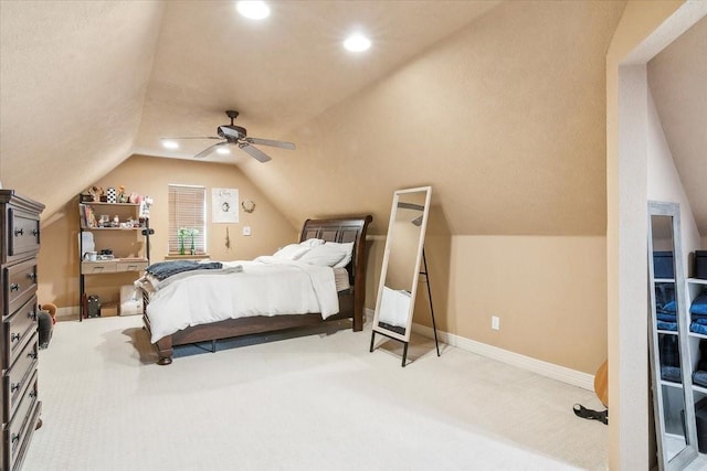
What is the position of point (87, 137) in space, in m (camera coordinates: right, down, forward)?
(-2.26, -0.84, 3.27)

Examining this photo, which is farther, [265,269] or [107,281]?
[107,281]

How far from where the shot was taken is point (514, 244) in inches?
135

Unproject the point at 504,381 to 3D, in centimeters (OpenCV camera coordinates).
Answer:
(118, 114, 301)

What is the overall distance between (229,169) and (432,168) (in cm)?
435

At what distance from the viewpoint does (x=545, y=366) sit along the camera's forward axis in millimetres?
3148

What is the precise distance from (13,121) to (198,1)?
45.1 inches

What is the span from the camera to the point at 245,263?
5.01 meters

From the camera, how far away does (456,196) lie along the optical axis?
356 centimetres

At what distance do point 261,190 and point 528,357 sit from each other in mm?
5149

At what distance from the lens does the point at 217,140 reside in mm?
5121

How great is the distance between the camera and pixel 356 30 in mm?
2375

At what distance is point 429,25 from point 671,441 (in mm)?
2548

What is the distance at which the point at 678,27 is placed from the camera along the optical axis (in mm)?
1467

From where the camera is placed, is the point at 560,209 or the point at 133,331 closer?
the point at 560,209

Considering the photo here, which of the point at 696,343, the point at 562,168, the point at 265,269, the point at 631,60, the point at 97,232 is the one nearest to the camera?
the point at 631,60

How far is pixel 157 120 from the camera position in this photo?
417cm

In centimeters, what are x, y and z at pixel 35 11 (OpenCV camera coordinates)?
(-115, -81, 139)

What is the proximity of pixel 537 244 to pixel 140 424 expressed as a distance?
3.16 m

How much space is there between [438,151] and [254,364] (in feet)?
8.06

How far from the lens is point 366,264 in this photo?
524 centimetres

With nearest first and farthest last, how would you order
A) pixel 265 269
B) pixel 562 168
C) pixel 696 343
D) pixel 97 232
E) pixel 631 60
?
pixel 631 60 → pixel 696 343 → pixel 562 168 → pixel 265 269 → pixel 97 232

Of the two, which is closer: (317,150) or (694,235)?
(694,235)
